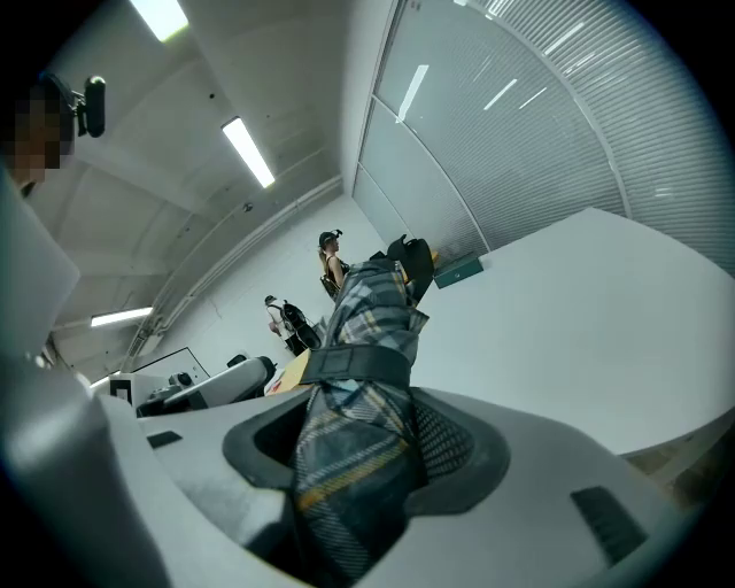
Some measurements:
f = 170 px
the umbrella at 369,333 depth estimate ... 10 centimeters.
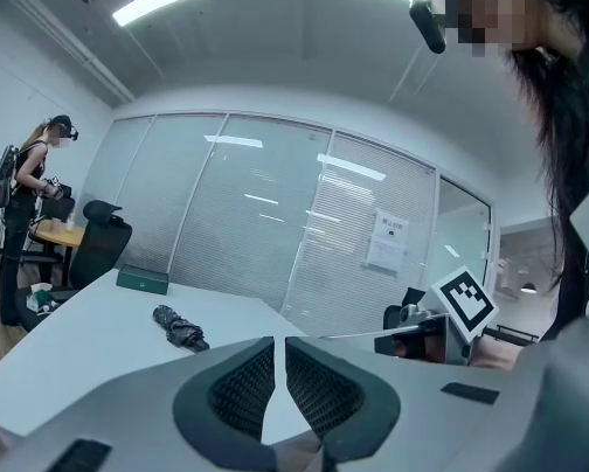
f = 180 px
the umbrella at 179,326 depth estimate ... 41 centimeters.
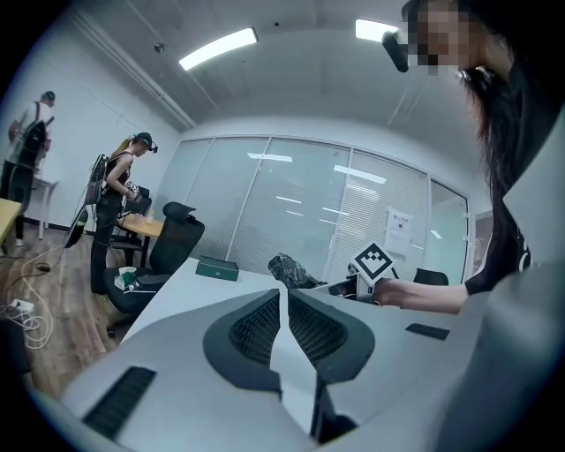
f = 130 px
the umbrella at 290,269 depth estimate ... 30 centimeters.
